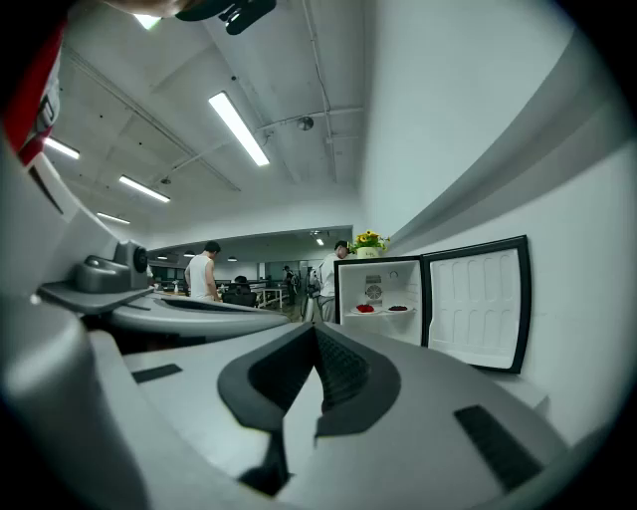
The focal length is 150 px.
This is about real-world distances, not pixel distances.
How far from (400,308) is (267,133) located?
2.673 metres

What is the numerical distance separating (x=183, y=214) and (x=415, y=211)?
546.5 cm

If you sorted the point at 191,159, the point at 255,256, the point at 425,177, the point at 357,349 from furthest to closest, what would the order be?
the point at 255,256 → the point at 191,159 → the point at 425,177 → the point at 357,349

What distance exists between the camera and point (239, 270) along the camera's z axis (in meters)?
4.755

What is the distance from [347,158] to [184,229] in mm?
4686

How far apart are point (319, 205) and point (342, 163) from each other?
961mm

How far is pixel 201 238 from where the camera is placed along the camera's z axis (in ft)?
11.299

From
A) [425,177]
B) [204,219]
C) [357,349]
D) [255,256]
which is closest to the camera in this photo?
[357,349]

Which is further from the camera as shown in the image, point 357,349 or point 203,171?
point 203,171

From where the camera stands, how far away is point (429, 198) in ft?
2.050

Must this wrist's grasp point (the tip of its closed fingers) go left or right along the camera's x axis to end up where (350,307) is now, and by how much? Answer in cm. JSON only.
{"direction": "right", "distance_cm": 20.7}

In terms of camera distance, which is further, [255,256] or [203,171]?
[255,256]

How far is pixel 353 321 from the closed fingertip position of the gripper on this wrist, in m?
0.839

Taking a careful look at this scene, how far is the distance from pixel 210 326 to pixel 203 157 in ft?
11.529

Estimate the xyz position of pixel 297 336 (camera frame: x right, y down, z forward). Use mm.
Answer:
(-12, 53, 86)

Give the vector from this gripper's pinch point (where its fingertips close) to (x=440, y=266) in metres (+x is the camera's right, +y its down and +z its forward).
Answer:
(0.510, 0.010, 0.403)

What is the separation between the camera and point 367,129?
1459mm

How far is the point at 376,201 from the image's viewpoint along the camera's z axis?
1671 millimetres

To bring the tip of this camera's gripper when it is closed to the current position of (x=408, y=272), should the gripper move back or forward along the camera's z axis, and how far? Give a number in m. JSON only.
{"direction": "forward", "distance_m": 0.611}

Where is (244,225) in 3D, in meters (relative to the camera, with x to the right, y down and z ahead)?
(-1.712, -0.597, 3.311)

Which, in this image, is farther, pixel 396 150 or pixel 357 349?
pixel 396 150

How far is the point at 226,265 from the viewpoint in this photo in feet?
15.790

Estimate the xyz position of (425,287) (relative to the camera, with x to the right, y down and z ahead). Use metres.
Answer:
(0.467, 0.157, 0.556)

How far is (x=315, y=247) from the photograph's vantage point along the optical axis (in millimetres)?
4611

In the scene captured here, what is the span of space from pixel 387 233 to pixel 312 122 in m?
1.561

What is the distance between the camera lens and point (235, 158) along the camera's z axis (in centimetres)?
240.5

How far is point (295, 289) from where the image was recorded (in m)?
4.734
